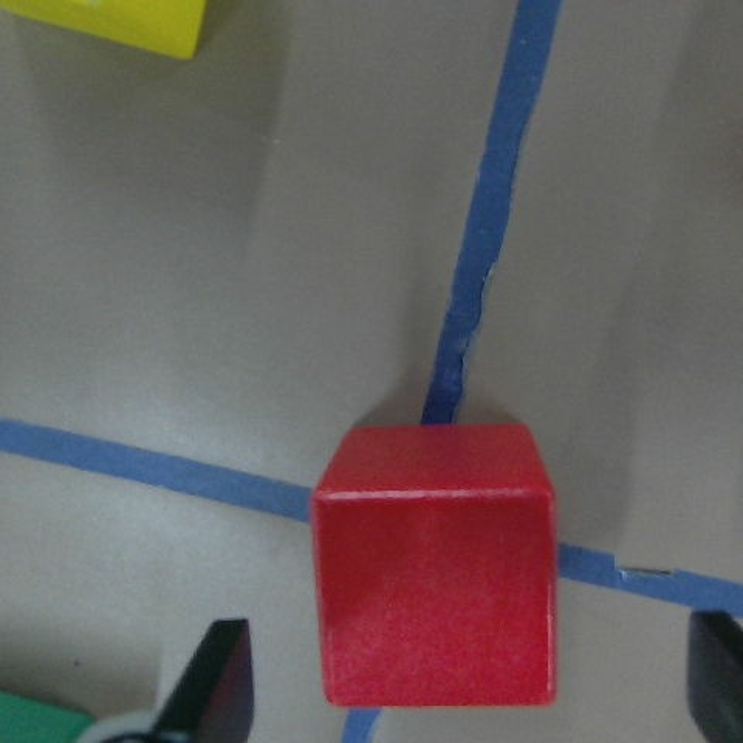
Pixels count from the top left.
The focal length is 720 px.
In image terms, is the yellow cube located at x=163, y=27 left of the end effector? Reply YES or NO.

YES

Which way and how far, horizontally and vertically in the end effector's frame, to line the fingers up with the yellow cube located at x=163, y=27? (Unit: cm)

6.7 left / 13.4 up

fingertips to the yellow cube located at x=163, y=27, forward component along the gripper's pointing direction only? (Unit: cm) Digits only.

0.9

